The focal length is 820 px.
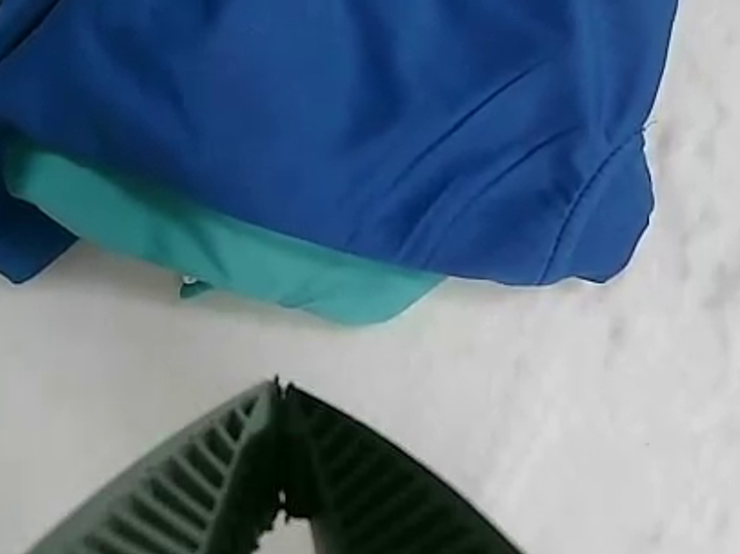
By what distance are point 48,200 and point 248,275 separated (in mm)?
68

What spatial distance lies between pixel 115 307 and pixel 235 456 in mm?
223

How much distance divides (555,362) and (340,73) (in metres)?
0.122

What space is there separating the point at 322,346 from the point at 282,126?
87mm

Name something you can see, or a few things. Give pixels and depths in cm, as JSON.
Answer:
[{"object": "blue shirt", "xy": [348, 57], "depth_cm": 25.8}, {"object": "teal shirt", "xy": [240, 257], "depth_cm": 27.1}]

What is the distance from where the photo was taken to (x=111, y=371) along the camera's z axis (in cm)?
31.5

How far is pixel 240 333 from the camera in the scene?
1.009ft

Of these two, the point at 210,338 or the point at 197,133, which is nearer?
the point at 197,133

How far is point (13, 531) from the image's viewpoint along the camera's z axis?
31.4cm

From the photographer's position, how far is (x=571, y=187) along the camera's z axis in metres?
0.261

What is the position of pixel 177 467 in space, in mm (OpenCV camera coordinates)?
(-25, 25, 107)

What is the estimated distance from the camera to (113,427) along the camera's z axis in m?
0.312

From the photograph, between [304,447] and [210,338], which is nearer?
[304,447]

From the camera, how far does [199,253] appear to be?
27.2 centimetres

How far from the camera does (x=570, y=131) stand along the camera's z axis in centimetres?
25.9

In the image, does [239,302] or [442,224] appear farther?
[239,302]

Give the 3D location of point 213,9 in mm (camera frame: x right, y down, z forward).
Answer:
(-48, -82, 248)

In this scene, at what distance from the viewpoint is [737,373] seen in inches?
10.83
